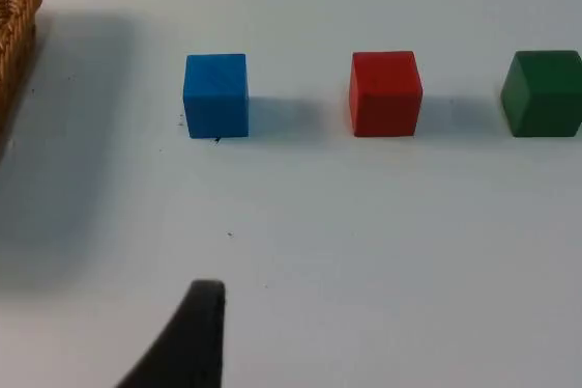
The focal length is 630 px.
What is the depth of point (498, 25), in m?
0.60
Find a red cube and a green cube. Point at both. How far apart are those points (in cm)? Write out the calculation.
Red cube: at (385, 92), depth ≈ 47.9 cm
Green cube: at (543, 92), depth ≈ 47.0 cm
Offset in the image plane ≈ 11.3 cm
Depth offset = 47.9 - 47.0 = 0.9 cm
Distance = √(offset in the image plane² + depth offset²) = √(11.3² + 0.9²) = 11.3 cm
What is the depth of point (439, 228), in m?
0.45
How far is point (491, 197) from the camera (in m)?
0.47
